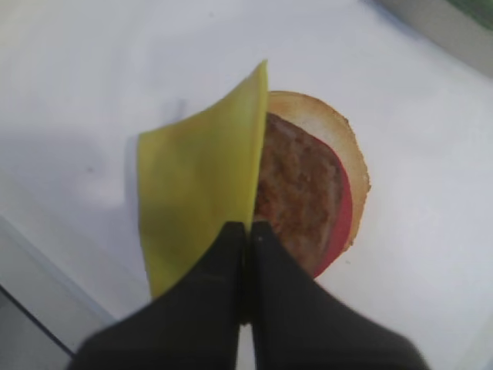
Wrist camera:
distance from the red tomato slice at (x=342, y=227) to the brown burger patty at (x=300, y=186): 1.1 in
